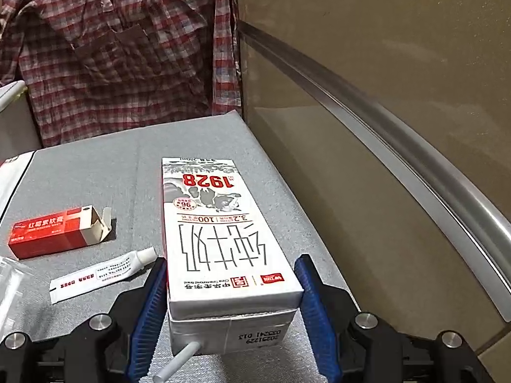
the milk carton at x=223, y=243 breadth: 5 centimetres
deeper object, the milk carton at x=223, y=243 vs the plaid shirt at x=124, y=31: the plaid shirt
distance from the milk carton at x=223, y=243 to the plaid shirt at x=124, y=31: 74 centimetres
